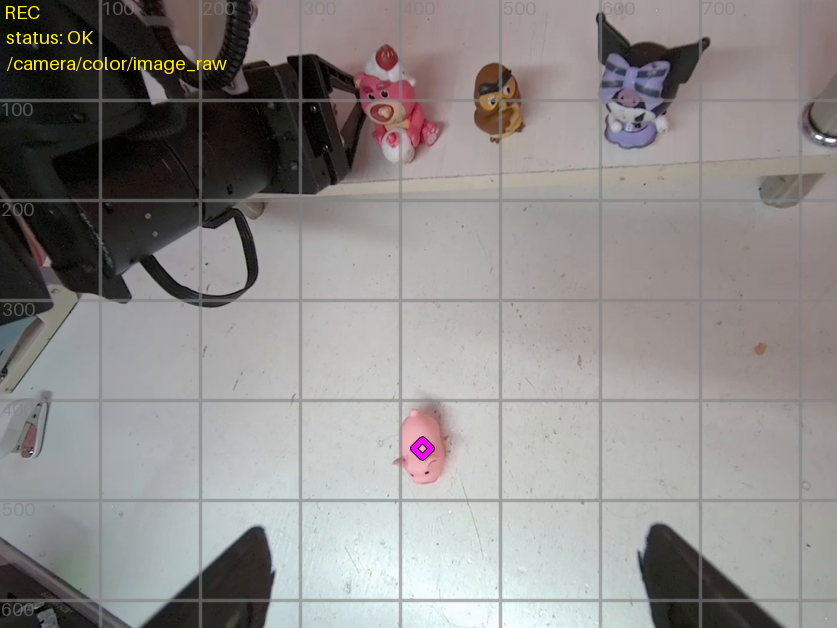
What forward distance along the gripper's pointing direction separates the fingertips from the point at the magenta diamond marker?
155 millimeters
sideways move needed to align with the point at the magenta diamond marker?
25 millimeters left
